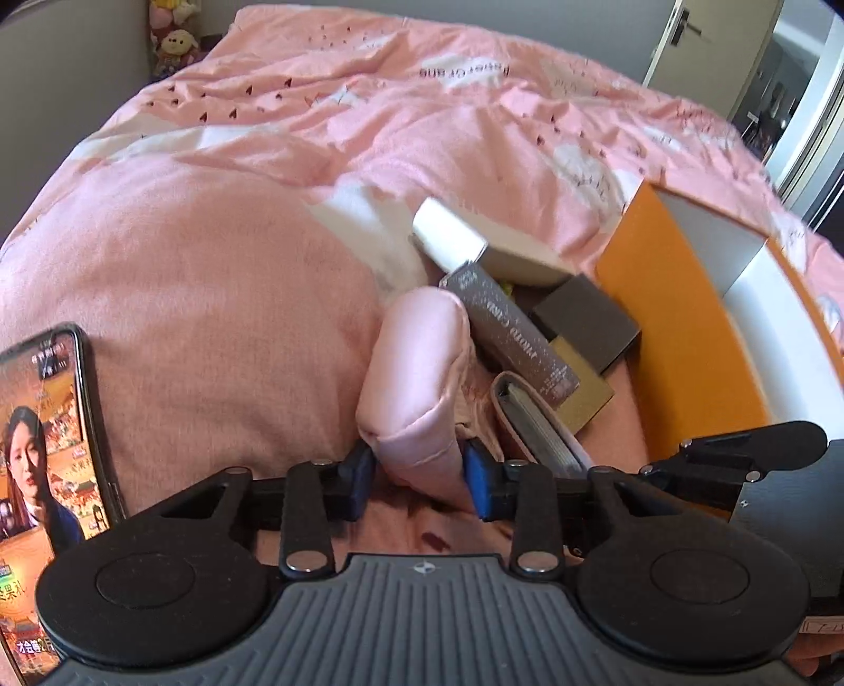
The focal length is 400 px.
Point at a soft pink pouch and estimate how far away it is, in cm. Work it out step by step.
Location: (416, 380)
Endpoints: (358, 400), (456, 399)
Apparent size = sqrt((456 - 358)**2 + (400 - 399)**2) = 98 px
Real size ~ 3.5 cm
Distance = focal length * real size / apparent size = 400 * 3.5 / 98 = 14.3 cm
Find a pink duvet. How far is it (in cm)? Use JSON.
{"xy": [210, 263], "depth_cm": 12.9}
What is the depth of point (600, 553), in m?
0.057
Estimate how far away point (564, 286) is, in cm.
29.4
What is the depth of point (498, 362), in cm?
19.2
